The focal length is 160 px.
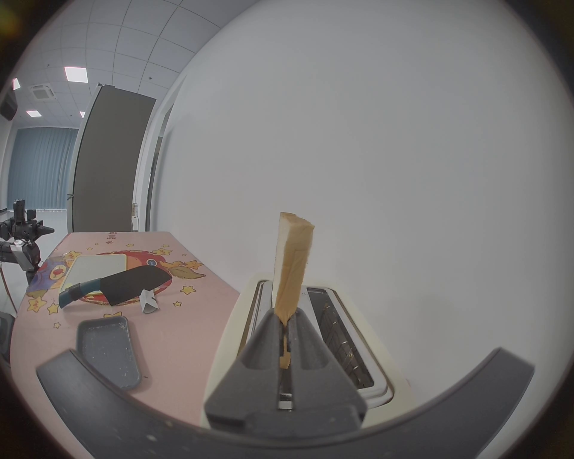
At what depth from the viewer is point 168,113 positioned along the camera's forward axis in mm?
1881

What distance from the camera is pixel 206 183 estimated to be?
20.37 inches

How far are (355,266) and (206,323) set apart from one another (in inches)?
12.00

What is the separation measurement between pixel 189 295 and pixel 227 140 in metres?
0.475

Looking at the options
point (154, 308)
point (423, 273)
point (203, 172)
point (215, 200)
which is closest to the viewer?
point (423, 273)

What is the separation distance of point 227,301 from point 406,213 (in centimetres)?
41.4

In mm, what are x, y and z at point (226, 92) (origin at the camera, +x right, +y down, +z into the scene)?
(-244, -555, 481)

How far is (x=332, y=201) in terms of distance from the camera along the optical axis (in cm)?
25.7

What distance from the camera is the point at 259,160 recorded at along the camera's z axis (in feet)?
1.187

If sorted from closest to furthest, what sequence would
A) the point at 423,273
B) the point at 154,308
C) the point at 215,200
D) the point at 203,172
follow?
the point at 423,273
the point at 154,308
the point at 215,200
the point at 203,172

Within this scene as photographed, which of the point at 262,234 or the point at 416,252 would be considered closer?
the point at 416,252

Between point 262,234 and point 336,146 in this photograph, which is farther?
point 262,234

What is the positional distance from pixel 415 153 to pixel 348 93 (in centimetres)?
17.7

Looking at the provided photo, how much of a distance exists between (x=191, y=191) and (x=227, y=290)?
0.458m

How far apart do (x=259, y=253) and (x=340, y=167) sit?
0.819ft

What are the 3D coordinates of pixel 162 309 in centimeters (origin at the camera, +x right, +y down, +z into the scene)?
(-26.9, 17.5, 25.8)

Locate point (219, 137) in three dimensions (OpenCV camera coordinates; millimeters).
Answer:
(-242, -327, 483)

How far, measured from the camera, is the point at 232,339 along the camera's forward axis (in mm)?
88

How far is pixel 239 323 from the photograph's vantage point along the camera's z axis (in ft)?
0.349

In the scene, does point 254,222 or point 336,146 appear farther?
point 254,222

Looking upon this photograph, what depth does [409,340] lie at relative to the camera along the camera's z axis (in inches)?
6.86

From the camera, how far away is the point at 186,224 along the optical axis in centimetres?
62.5

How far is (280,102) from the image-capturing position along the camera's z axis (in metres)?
0.326
